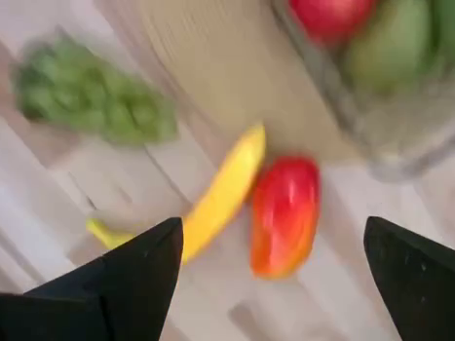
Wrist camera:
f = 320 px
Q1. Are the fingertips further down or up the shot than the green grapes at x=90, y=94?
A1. down

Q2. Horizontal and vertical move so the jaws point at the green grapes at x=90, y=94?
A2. left: 0.143 m / up: 0.026 m

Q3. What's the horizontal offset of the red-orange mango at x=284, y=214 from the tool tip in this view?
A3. right: 0.025 m

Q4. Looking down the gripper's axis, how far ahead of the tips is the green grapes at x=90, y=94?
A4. 0.181 m

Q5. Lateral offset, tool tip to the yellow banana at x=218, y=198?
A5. left: 0.035 m

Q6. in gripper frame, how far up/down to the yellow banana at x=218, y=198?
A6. down: 0.066 m

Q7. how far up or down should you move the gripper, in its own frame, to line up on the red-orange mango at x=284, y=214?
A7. down: 0.073 m

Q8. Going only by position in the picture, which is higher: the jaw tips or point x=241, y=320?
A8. the jaw tips

